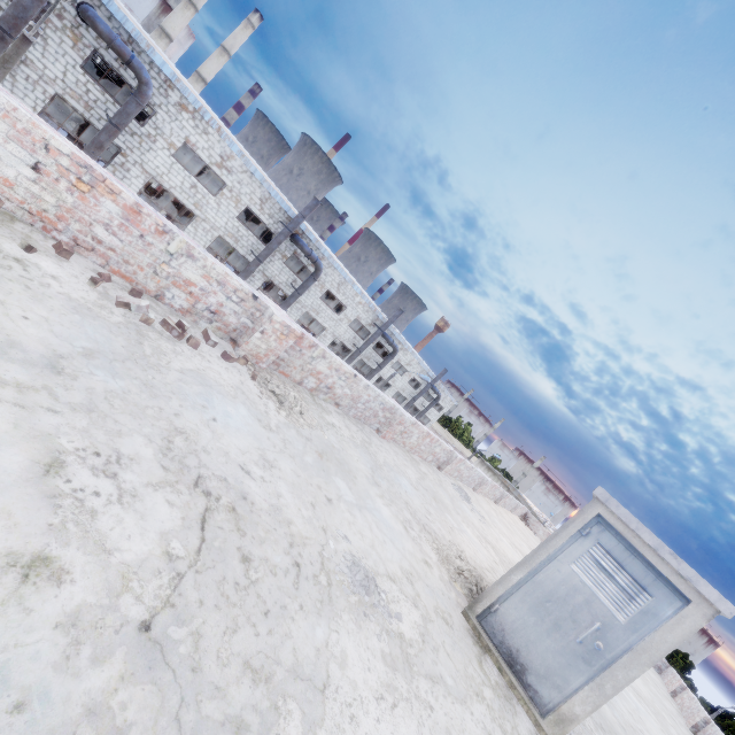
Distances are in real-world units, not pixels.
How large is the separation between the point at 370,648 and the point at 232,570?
1.29m

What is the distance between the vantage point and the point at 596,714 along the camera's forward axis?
232 inches

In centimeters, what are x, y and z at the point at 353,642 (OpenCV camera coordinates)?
(-10, 198, 264)

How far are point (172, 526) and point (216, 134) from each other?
919 inches

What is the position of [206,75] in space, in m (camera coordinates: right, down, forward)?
(-28.26, -51.20, 64.38)

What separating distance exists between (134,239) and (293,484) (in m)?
3.09

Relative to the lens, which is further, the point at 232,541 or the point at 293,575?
the point at 293,575

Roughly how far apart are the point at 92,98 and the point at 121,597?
2308 centimetres

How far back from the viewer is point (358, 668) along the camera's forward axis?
2488 millimetres

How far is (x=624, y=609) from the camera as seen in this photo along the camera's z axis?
3.94m

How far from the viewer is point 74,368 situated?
2492 mm

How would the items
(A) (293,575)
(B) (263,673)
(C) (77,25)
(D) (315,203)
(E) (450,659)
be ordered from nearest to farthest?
(B) (263,673) → (A) (293,575) → (E) (450,659) → (C) (77,25) → (D) (315,203)

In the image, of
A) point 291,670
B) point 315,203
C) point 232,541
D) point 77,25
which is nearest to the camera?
point 291,670

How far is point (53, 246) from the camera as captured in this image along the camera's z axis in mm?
3447

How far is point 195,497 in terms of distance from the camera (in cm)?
248

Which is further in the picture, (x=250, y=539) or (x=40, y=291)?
(x=40, y=291)

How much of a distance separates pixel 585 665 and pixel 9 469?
528 cm

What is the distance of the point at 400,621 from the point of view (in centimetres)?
334

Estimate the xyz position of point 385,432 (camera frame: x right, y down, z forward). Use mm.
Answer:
(422, 1539, 8719)

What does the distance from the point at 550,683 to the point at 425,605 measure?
5.21 ft

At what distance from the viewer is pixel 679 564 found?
3.82 metres

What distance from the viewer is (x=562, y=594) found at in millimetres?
4234
